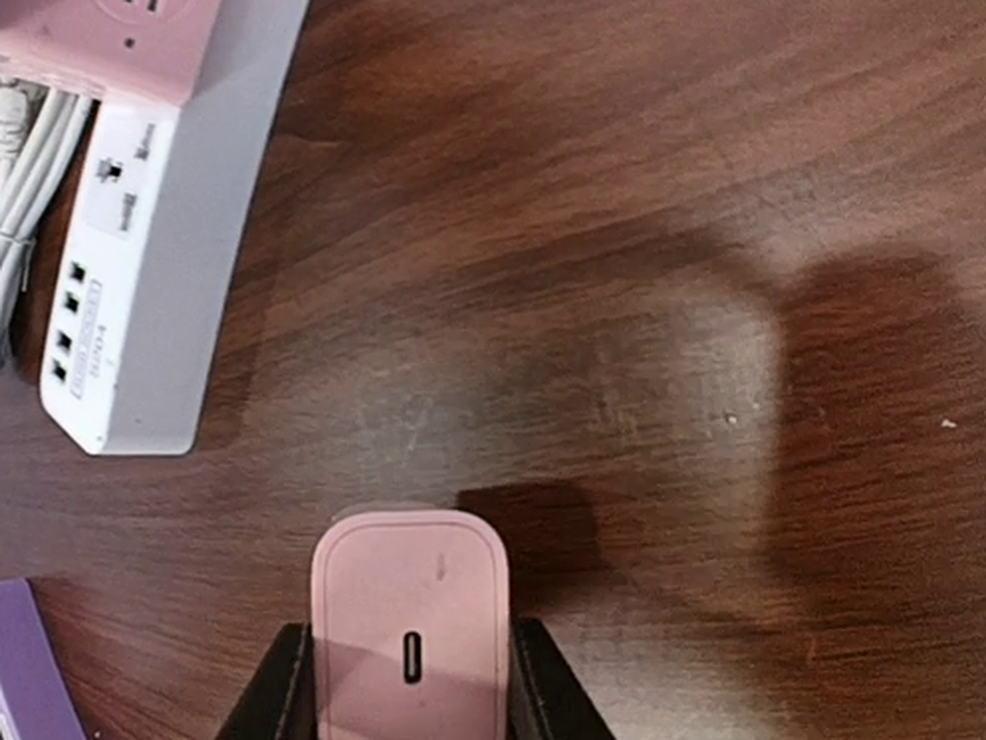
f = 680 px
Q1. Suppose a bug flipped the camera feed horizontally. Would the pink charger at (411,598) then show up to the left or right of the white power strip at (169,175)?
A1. left

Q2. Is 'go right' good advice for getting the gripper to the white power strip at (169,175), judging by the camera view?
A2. no

